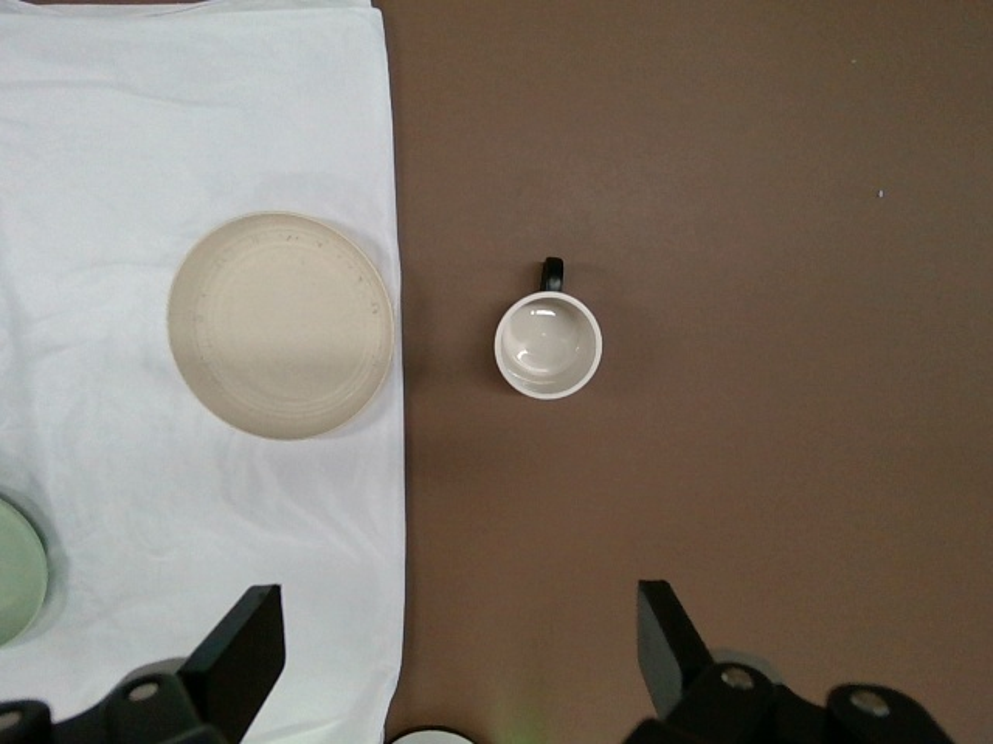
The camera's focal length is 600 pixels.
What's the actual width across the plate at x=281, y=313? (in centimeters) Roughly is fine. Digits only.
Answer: 22
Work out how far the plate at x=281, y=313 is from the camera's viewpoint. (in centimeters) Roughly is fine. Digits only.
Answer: 61
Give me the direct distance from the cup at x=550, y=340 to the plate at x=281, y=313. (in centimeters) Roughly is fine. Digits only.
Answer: 27
